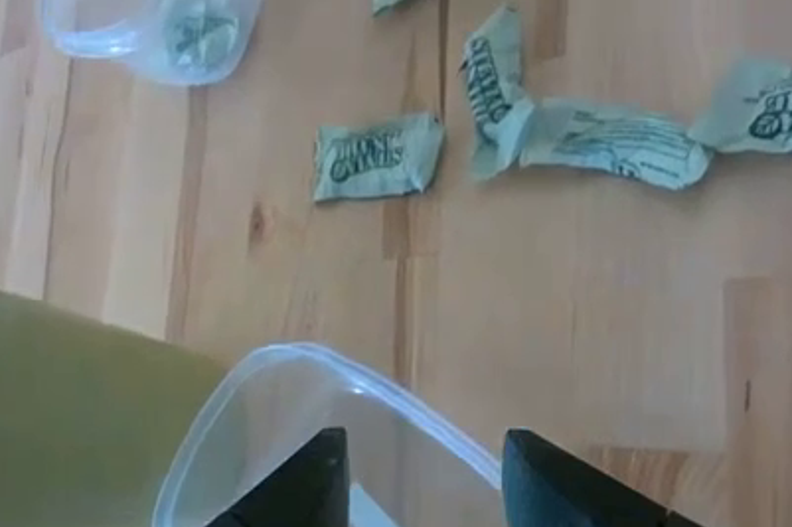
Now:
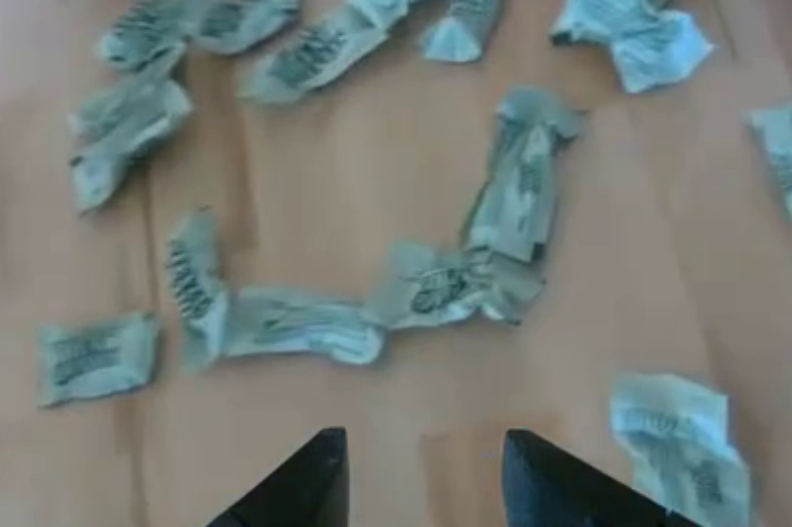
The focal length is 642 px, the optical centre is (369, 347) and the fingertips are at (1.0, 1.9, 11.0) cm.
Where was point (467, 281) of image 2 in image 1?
out of view
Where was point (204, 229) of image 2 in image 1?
[512, 29]
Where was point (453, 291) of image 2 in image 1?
out of view
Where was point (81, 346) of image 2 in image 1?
[362, 145]
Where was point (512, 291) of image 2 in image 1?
out of view
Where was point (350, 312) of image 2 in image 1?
[674, 128]
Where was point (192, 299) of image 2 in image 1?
[488, 102]
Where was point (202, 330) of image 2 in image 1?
[494, 137]
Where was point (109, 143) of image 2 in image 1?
out of view
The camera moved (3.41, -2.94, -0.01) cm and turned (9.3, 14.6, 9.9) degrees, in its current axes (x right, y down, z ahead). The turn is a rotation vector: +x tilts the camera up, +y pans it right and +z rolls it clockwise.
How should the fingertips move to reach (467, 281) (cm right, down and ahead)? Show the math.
Same point in image 1: out of view, so can't triangulate
Estimated depth ~ 19.6 cm
Right of the camera = (x - centre x) * depth / focal length = (467 - 369) * 19.6 / 642 = 3.0 cm
Down from the camera = (y - centre y) * depth / focal length = (281 - 347) * 19.6 / 642 = -2.0 cm
Offset = (right, down, depth) - fingertips = (3.0, -2.0, 19.6) - (1.0, 1.9, 11.0) = (2.0, -3.9, 8.6) cm
If I closed now, would that point be between the fingertips? no
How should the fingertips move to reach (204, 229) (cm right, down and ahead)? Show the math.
Same point in image 1: (512, 29)
Lens distortion: small
Corrected for the turn = (512, 29) rotated by (-9.3, -14.6, -9.9) degrees = (299, 149)
Shift in x = 299 - 204 = 95 px
Pixels from centre = 299 - 369 = -70 px
Depth = (focal length * move right - pixels from centre * move ahead) / shift = (642 * 3.41 - (-70) * (-0.01)) / 95 = (2189.22 - 0.7) / 95 = 2188.52 / 95 = 23.0 cm
Right of the camera = (x - centre x) * depth / focal length = (204 - 369) * 23.0 / 642 = -5.9 cm
Down from the camera = (y - centre y) * depth / focal length = (229 - 347) * 23.0 / 642 = -4.2 cm
Offset = (right, down, depth) - fingertips = (-5.9, -4.2, 23.0) - (1.0, 1.9, 11.0) = (-6.9, -6.1, 12.0) cm
If I closed now, would that point be between the fingertips? no
